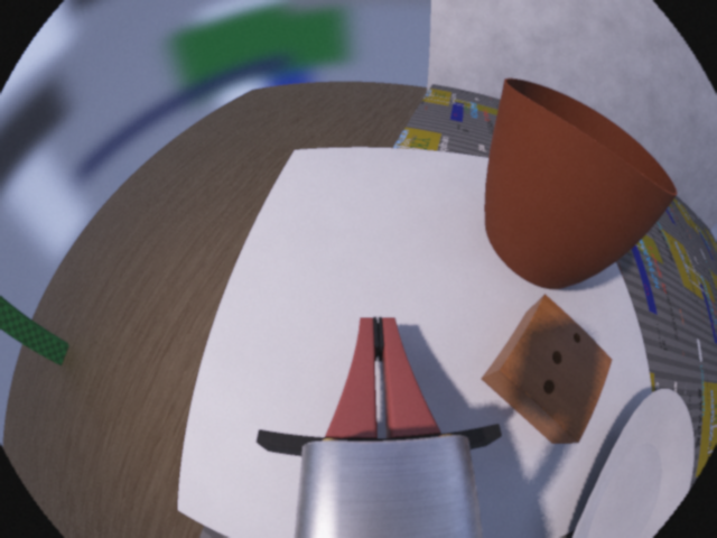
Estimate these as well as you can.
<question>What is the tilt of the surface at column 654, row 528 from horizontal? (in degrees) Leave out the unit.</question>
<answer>28</answer>
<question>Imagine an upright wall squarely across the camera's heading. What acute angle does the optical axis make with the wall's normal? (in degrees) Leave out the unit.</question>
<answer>56</answer>
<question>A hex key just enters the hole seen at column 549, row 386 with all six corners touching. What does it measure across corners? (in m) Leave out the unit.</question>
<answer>0.008</answer>
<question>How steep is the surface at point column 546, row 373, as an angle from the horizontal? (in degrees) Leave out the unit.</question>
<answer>1</answer>
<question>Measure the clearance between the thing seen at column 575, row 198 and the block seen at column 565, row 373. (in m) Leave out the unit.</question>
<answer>0.016</answer>
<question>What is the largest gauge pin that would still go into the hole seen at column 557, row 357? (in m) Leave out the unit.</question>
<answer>0.007</answer>
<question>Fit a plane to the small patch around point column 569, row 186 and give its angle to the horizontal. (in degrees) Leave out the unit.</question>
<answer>89</answer>
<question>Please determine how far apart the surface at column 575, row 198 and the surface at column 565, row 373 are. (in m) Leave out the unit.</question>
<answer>0.087</answer>
